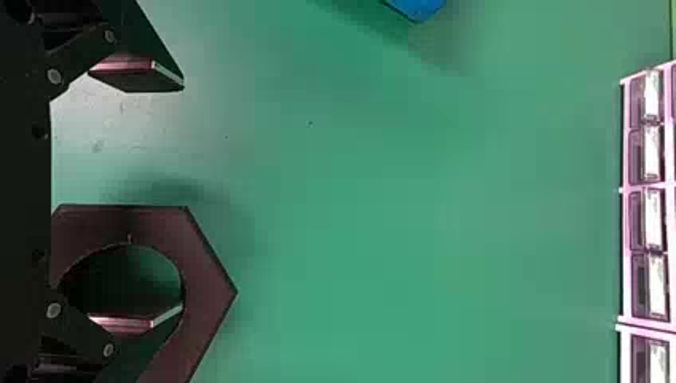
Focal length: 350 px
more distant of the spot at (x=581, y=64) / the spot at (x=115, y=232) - the spot at (x=581, y=64)
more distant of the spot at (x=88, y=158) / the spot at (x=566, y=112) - the spot at (x=566, y=112)
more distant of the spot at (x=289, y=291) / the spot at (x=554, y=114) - the spot at (x=554, y=114)
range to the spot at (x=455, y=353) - 11.4 inches
